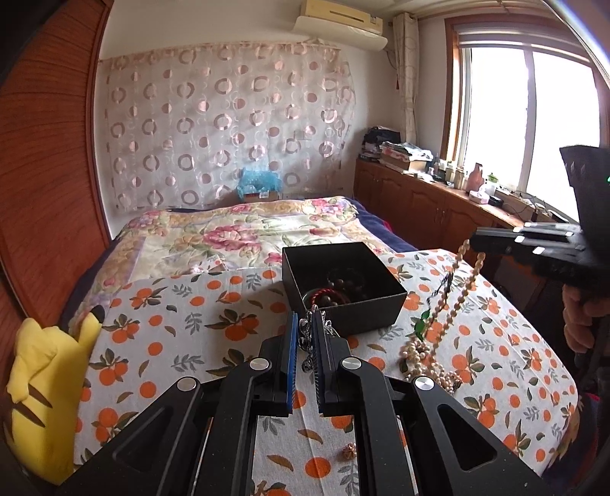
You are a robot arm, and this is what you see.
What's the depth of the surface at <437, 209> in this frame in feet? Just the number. 4.6
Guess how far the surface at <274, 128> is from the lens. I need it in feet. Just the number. 5.9
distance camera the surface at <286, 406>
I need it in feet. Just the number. 0.2
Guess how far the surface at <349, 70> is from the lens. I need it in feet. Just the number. 5.4
